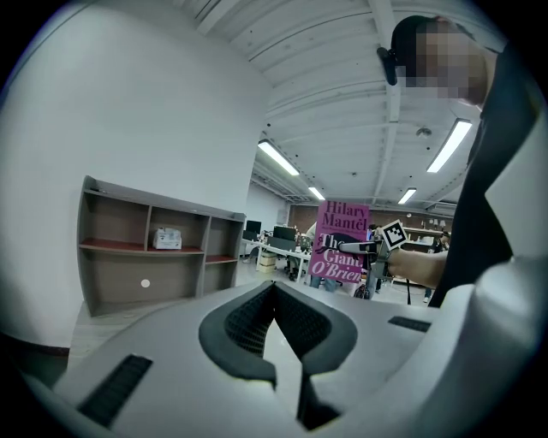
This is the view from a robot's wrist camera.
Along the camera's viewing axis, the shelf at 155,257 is 21 inches out.
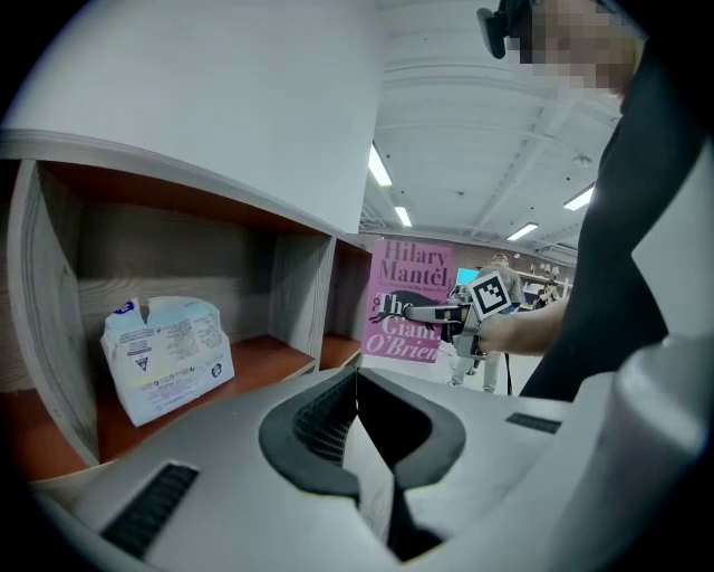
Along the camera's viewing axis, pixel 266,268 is 12 inches out.
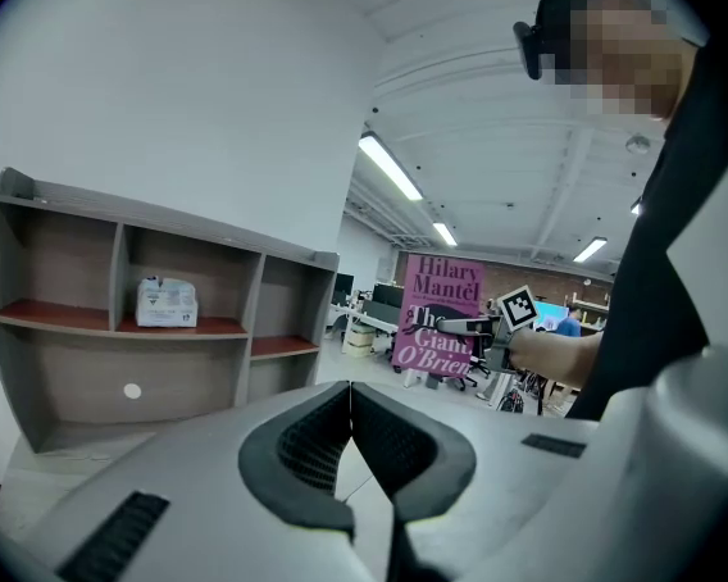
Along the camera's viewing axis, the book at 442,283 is 16 inches out.
